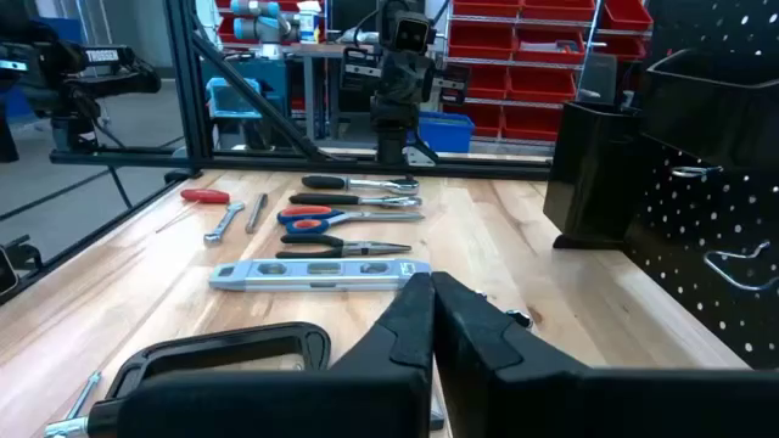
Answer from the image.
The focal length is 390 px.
Can you tell me the distance from the gripper's fingers to the silver level? In mm, please.

310 mm

is the gripper right of the black-handled pliers

Yes

how far away is the scissors at (309, 219) from the camera in this shot
In mm, please.

531 mm

what's the side-to-side gap from the fingers to the scissors at (309, 219)
In mm, please.

122 mm left

